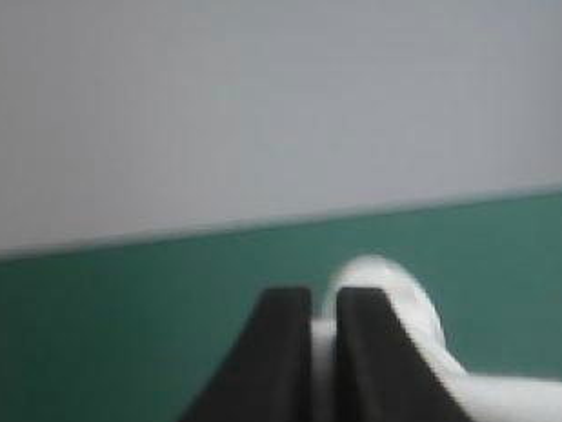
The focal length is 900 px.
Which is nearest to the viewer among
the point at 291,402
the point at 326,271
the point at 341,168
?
the point at 291,402

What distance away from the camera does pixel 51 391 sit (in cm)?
57.2

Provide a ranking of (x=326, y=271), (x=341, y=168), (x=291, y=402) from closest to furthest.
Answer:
(x=291, y=402)
(x=326, y=271)
(x=341, y=168)

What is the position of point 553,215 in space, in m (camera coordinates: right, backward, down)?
(0.203, -0.668, 0.003)

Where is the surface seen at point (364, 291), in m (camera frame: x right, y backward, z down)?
(0.011, -0.115, 0.010)

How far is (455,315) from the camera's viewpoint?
23.77 inches

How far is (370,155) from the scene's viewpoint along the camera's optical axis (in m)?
1.81

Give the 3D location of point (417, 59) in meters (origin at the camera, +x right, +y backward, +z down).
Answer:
(0.317, -2.051, -0.352)

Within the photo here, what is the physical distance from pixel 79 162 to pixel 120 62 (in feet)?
1.08

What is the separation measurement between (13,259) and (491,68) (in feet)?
5.18

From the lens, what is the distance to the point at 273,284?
0.63 m

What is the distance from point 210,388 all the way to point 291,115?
5.976 feet

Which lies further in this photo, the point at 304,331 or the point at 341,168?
the point at 341,168

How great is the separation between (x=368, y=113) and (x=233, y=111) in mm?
287

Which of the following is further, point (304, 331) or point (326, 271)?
point (326, 271)

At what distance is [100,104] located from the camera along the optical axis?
6.307 feet

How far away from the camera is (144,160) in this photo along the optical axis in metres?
1.80

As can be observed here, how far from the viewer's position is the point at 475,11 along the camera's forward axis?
2200 millimetres

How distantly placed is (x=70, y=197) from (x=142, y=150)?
17.7 cm

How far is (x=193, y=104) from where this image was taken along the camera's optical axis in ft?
6.30

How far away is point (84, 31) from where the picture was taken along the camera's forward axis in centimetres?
210.6

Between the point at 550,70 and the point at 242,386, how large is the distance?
2.07m

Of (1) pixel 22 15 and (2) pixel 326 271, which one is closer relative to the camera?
(2) pixel 326 271
